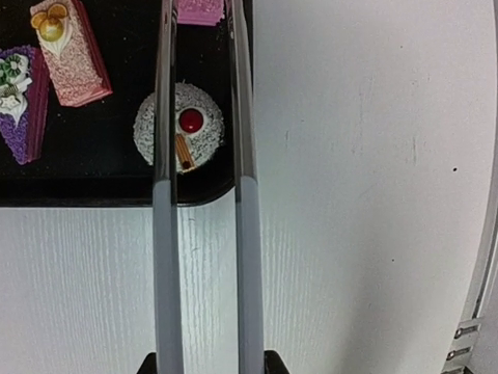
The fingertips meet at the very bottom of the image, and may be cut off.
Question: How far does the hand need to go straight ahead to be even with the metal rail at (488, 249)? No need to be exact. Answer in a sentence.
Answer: The axial distance from the jaws to the metal rail at (488, 249) is 162 mm.

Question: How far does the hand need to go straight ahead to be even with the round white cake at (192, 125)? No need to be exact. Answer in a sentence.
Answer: The axial distance from the jaws to the round white cake at (192, 125) is 122 mm.

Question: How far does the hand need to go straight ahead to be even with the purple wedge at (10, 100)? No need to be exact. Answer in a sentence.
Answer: The axial distance from the jaws to the purple wedge at (10, 100) is 122 mm.

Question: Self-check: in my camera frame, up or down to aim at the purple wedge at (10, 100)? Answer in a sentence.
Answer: To point right at the purple wedge at (10, 100), the image-frame shift for the gripper is up.

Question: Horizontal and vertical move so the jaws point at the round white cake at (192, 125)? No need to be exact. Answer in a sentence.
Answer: Lining the jaws up with the round white cake at (192, 125) requires a translation of 10 mm to the left and 34 mm up.

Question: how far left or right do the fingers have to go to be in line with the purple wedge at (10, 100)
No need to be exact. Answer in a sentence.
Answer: Relative to the jaws, the side-to-side position of the purple wedge at (10, 100) is 115 mm to the left.

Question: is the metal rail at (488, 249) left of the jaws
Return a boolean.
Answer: False

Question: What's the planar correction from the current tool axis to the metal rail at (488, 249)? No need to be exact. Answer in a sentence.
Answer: To line the gripper up with the metal rail at (488, 249) in its own frame, it should move 276 mm to the right and 94 mm down.

